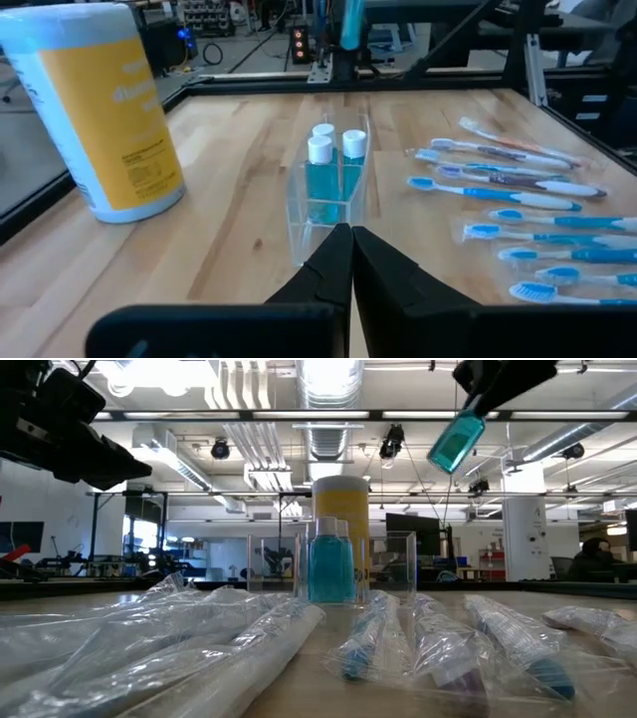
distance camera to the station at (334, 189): 33.5cm
